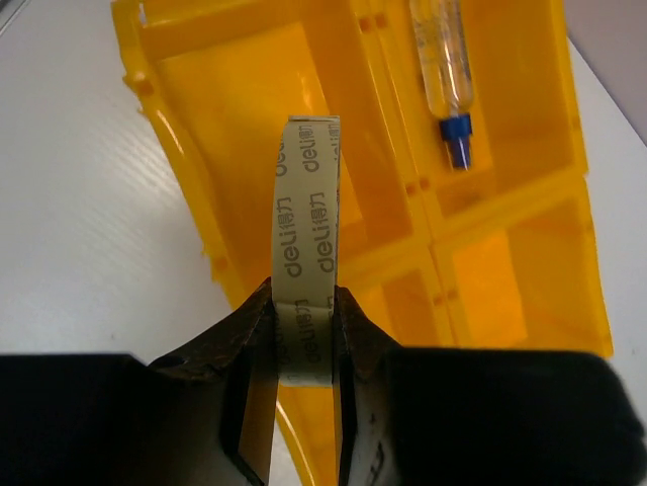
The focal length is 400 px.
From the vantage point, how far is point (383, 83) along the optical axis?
0.684 ft

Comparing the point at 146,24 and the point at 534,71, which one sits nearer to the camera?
the point at 146,24

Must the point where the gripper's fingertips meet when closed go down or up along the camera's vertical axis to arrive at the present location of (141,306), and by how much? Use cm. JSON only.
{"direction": "down", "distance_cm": 2.4}

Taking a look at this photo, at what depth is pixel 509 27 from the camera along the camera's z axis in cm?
26.3

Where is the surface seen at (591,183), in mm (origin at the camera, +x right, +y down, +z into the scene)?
(245, -57, 359)

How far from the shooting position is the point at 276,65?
0.264m

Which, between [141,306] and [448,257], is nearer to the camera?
[448,257]

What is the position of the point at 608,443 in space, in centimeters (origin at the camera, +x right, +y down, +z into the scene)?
(2.1, 1.5, 2.9)

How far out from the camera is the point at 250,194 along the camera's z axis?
274mm

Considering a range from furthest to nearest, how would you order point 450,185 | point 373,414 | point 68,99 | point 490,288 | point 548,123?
point 490,288 > point 450,185 > point 548,123 > point 68,99 > point 373,414

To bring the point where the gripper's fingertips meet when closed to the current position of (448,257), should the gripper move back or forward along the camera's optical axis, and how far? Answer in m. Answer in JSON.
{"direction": "forward", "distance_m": 0.088}

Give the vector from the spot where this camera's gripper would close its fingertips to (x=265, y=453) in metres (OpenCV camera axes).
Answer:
(-0.011, 0.042, -0.037)

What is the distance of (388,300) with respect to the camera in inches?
12.12

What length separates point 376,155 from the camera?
0.777 feet

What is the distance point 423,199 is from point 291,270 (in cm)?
13.5

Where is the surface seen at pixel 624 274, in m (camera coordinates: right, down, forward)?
(0.297, 0.028, 0.388)

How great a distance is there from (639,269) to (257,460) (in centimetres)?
44.4

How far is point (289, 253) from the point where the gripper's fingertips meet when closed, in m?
0.039

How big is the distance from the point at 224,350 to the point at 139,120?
0.219m

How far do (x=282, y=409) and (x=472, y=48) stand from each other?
0.283 metres

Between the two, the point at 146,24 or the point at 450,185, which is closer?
the point at 146,24

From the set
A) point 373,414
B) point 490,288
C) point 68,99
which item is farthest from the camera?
point 490,288

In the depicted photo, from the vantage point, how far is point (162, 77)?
24.6 cm

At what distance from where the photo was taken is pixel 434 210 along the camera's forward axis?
23.0cm

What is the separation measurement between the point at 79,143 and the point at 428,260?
225 millimetres

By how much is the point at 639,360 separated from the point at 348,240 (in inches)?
14.17

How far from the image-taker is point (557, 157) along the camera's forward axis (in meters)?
0.263
